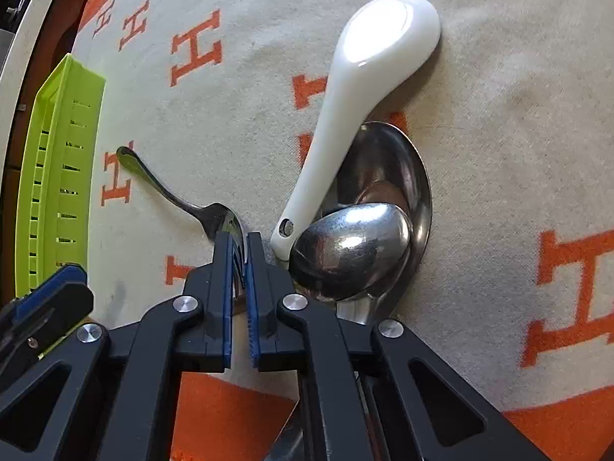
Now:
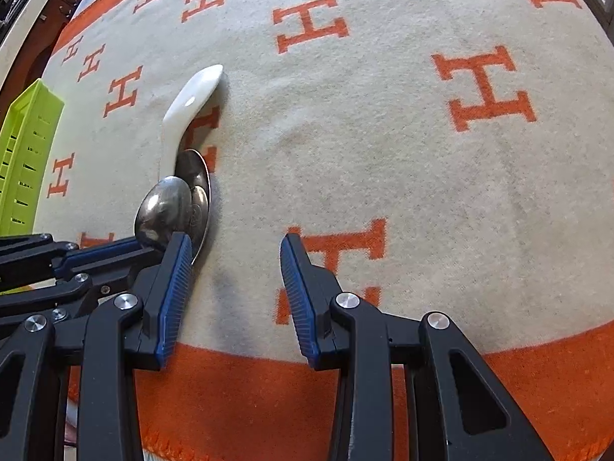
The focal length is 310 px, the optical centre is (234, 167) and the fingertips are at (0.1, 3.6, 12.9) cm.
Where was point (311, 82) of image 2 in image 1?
[515, 16]
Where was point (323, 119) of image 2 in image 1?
[551, 70]
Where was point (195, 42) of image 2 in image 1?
out of view
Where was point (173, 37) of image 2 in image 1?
out of view
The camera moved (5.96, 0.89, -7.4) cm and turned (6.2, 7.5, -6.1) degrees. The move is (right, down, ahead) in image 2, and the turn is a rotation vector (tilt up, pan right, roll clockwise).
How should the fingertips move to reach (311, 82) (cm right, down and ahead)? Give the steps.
In image 1: (515, 16)
Lens distortion: too large to triangulate
Estimated depth ≈ 16.1 cm
Right of the camera ≈ 4.2 cm
Down from the camera ≈ -4.6 cm
Offset = (right, down, depth) - fingertips = (4.2, -4.6, 16.1) - (0.1, 3.6, 12.9) = (4.1, -8.2, 3.2) cm
Is that point where the fingertips would close? no
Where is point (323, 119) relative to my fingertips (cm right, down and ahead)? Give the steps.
In image 1: (551, 70)
Lens distortion: too large to triangulate
Estimated depth ≈ 15.0 cm
Right of the camera = (x - centre x) * depth / focal length = (323 - 234) * 15.0 / 310 = 4.3 cm
Down from the camera = (y - centre y) * depth / focal length = (119 - 167) * 15.0 / 310 = -2.3 cm
Offset = (right, down, depth) - fingertips = (4.3, -2.3, 15.0) - (0.1, 3.6, 12.9) = (4.2, -5.9, 2.1) cm
Is that point where the fingertips would close? no
